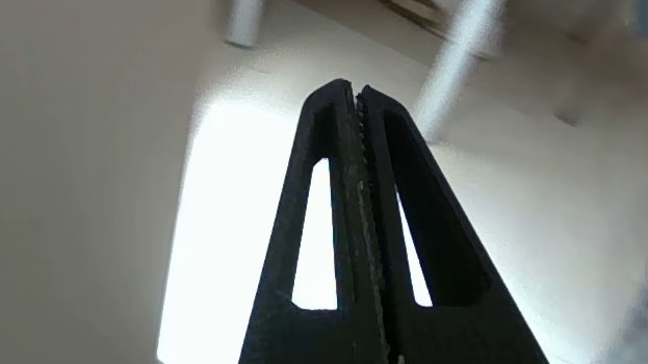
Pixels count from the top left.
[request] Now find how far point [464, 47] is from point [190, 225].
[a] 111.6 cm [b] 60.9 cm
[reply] b
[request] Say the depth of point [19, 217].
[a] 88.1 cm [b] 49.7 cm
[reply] b
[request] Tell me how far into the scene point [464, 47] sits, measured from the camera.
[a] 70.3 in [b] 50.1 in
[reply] b
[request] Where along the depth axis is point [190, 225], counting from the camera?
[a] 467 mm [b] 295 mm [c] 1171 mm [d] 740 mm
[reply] c
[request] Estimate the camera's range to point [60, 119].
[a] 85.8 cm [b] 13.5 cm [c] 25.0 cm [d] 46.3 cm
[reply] d
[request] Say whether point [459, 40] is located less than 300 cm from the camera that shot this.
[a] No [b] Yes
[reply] b
